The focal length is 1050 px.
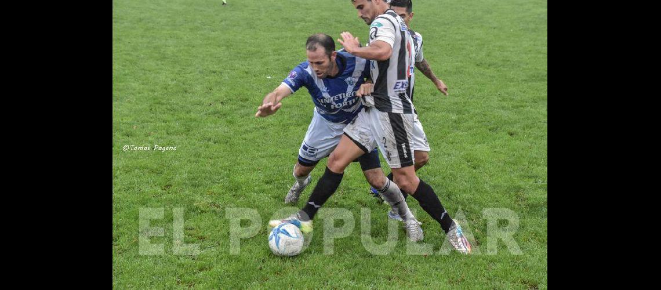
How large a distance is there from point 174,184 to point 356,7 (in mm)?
5510

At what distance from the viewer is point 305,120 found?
74.2 ft

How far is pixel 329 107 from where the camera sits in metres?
12.4

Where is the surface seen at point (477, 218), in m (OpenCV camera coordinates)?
(1.91, 0.95, 13.62)

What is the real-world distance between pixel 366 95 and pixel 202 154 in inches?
289

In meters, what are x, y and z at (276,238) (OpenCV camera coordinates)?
(-0.58, 1.02, 11.41)

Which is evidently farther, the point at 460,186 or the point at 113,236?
the point at 460,186

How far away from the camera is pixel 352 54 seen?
33.0ft

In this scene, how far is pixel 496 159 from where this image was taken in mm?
18109

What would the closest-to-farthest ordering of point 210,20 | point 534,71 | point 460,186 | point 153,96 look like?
point 460,186
point 153,96
point 534,71
point 210,20

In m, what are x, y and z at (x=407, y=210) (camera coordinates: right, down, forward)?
(0.92, 0.78, 12.59)

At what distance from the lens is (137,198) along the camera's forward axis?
14516 millimetres

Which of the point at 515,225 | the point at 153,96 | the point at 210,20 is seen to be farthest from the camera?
the point at 210,20

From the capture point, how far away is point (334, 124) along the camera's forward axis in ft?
42.6

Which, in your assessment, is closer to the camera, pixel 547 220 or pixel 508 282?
pixel 508 282

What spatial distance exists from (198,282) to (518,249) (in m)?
3.69

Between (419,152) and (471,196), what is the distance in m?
2.59

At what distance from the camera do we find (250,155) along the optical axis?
1833 cm

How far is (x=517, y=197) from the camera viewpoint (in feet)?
49.2

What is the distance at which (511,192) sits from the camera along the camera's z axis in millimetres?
15273

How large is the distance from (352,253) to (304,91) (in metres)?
15.9

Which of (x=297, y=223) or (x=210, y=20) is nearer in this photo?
(x=297, y=223)

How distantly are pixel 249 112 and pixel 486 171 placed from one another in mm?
7933
